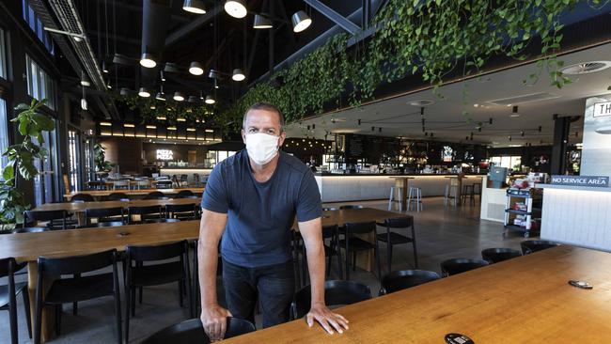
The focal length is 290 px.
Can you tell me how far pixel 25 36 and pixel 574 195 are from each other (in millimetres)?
10444

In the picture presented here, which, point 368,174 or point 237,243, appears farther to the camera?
point 368,174

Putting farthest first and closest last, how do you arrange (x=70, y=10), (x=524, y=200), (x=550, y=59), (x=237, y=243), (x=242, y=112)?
(x=242, y=112)
(x=524, y=200)
(x=70, y=10)
(x=550, y=59)
(x=237, y=243)

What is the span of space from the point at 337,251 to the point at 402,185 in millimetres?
6176

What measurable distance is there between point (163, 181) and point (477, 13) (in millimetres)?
9101

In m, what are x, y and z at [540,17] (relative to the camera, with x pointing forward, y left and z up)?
(2.23, -1.83, 1.21)

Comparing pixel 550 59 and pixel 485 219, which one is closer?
pixel 550 59

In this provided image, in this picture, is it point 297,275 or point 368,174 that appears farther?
point 368,174

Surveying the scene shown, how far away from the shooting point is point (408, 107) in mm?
6785

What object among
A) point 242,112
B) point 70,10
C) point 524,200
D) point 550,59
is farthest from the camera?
point 242,112

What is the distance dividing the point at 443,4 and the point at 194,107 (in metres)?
8.49

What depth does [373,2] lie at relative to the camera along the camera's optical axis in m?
4.72

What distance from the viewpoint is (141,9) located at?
667cm

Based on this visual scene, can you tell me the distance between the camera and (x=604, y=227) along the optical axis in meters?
4.70

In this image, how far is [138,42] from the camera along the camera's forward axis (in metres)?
8.17

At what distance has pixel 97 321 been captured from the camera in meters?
2.61

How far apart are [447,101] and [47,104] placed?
9.52m

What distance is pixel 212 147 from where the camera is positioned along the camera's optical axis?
47.0ft

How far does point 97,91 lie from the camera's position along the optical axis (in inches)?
326

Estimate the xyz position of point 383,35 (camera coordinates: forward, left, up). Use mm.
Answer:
(3389, -930, 1620)

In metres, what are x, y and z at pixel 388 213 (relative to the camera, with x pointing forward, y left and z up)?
(4.23, -1.23, -0.62)

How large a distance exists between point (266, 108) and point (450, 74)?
150 inches

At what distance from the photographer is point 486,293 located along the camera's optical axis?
155 cm
